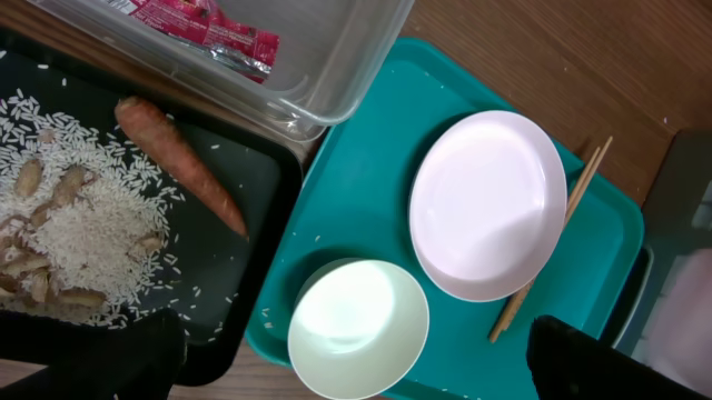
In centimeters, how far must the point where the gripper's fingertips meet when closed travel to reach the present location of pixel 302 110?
14.5

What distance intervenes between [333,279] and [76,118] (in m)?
0.225

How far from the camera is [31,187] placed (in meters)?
0.235

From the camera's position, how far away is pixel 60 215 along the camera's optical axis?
9.53 inches

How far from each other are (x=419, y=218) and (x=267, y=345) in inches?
6.93

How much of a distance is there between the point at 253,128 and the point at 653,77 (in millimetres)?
475

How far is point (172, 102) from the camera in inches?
10.33

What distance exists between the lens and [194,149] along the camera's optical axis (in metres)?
0.273

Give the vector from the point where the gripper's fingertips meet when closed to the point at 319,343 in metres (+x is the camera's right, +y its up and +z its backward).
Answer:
(-0.032, -0.093, -0.226)

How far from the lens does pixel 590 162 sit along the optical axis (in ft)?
1.297

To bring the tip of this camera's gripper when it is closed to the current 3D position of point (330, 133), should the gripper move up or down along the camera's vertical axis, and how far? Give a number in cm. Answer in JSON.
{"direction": "up", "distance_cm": 8.9}

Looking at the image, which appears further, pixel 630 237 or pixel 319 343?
pixel 630 237

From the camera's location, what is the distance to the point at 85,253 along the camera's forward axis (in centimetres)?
25.1

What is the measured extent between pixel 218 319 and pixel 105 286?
0.282 feet

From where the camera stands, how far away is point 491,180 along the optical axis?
0.366 metres

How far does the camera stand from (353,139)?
0.314 metres

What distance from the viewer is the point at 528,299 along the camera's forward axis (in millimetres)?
408

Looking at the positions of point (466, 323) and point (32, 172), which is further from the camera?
point (466, 323)

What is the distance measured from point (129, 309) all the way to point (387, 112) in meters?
0.262

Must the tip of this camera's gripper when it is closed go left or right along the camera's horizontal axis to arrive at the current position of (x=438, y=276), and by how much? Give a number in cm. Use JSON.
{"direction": "right", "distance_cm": 8.1}

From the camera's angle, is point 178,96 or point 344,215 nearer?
point 178,96

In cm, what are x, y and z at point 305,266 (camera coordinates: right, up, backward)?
(-4.5, -5.6, -31.6)

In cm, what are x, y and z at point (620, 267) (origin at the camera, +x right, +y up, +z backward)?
(32.6, -8.2, -44.3)

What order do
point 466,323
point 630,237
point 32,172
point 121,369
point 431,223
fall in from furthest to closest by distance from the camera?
point 630,237 → point 466,323 → point 431,223 → point 32,172 → point 121,369

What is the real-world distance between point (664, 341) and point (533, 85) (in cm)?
31.0

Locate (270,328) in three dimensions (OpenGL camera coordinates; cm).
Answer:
(-7.5, -11.0, -31.3)

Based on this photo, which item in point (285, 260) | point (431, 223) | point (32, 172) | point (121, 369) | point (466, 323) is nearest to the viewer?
point (121, 369)
